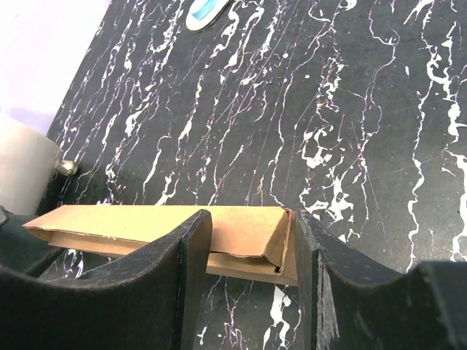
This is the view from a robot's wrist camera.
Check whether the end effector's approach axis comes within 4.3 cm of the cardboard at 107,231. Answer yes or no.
No.

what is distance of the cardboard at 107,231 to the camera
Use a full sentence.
In camera coordinates, the cardboard at 107,231 has a depth of 18.8 cm.

